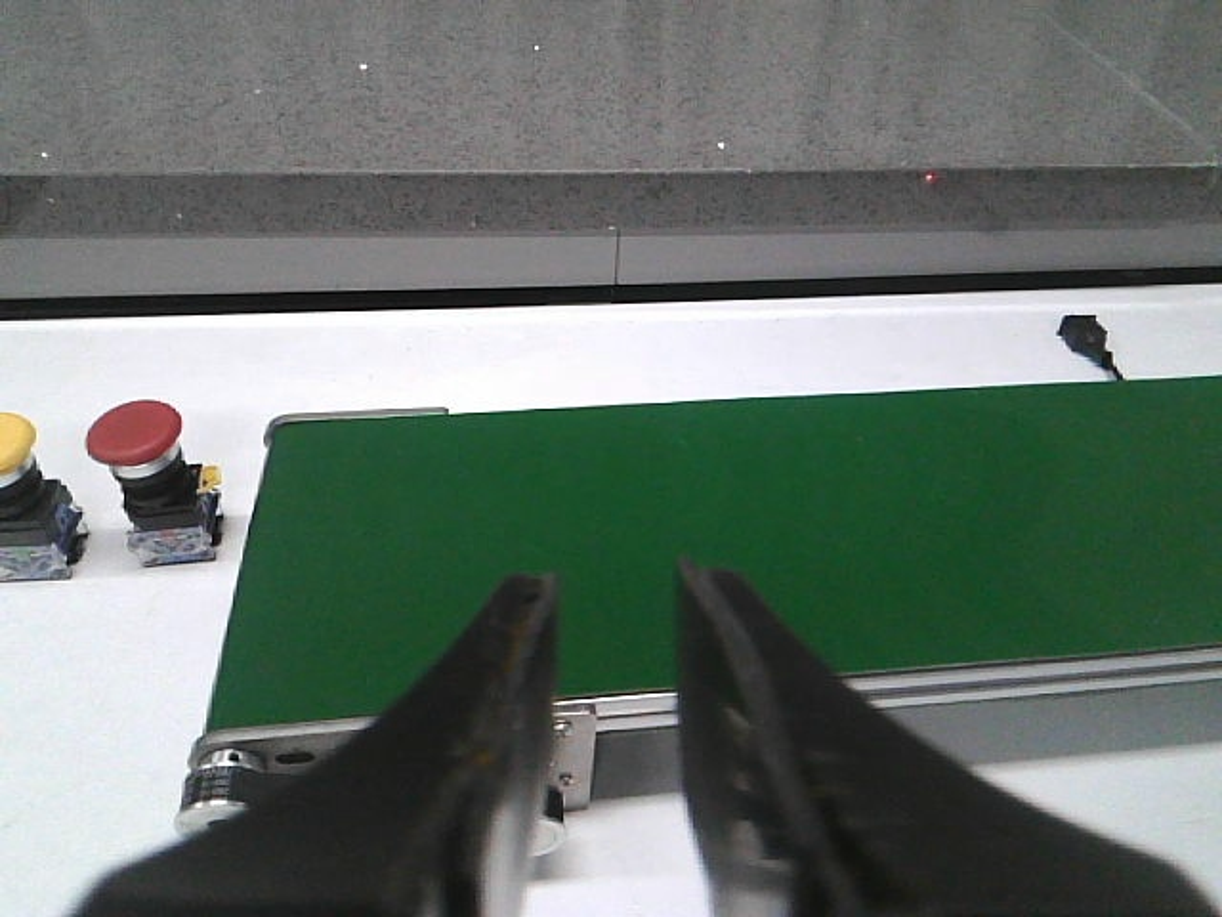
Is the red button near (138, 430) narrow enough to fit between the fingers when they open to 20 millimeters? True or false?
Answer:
false
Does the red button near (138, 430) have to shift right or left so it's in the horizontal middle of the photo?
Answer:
right
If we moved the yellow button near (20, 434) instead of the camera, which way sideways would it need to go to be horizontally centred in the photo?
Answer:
right
